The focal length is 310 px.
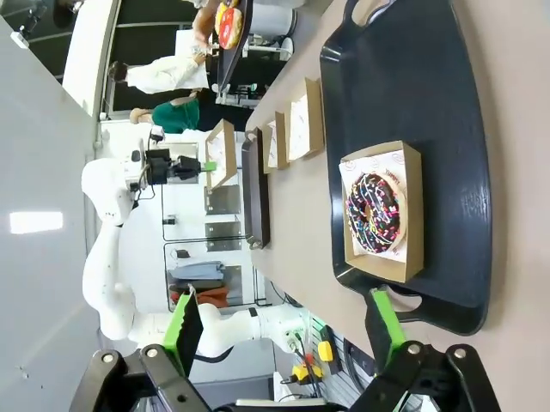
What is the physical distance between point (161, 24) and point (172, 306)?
4058mm

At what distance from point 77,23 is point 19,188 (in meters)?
2.923

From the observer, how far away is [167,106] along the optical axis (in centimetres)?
257.5

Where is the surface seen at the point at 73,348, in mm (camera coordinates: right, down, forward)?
(-2151, 1422, 2546)

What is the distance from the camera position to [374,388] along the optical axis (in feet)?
0.245

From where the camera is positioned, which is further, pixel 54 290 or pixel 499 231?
pixel 54 290

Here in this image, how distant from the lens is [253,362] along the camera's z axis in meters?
4.342

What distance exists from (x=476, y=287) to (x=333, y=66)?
389mm

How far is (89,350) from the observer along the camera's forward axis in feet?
9.710

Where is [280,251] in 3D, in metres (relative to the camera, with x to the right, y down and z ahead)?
(0.004, 0.102, 0.831)

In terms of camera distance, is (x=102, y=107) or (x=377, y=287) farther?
(x=102, y=107)

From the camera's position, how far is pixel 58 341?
7.436 feet

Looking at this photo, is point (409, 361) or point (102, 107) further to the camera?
point (102, 107)

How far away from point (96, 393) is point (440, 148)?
1.043 feet

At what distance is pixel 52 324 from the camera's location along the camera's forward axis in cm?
222.7

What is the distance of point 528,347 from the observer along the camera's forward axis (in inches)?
6.99

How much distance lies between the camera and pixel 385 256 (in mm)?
345

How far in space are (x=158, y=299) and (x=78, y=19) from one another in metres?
4.223

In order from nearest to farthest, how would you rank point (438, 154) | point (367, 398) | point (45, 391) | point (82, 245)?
point (367, 398) < point (438, 154) < point (45, 391) < point (82, 245)

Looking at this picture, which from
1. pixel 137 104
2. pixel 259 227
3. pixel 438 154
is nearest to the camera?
pixel 438 154

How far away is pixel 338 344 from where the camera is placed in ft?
2.725

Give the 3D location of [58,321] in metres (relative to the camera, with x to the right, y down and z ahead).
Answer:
(-2.124, 1.045, 2.353)

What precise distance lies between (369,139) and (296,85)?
33.5cm
